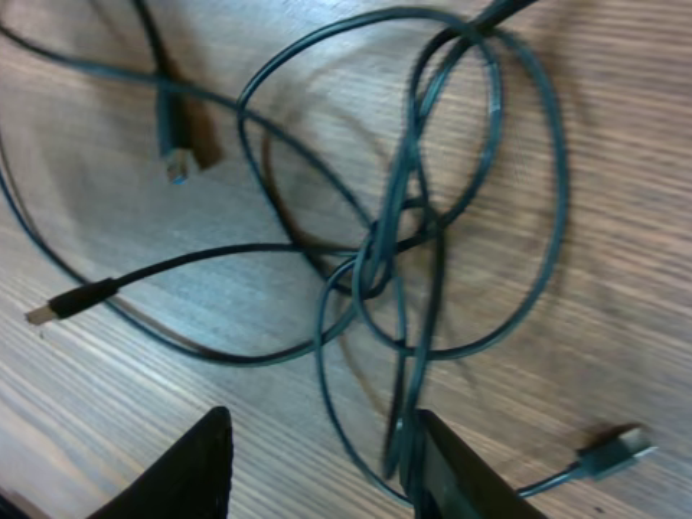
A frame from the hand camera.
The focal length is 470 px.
1. Is the distance from the camera to the spot at column 410, row 356 smaller than the distance from the camera to the spot at column 143, row 315? Return a boolean.
true
2. Can you tell how far the spot at column 163, row 444 is from the camera?
about 10.8 inches
3. I'd like to know the distance between the spot at column 105, row 268 and the spot at column 163, row 444.
about 4.3 inches
4. Quick one: depth of the spot at column 320, row 274?
about 7.7 inches
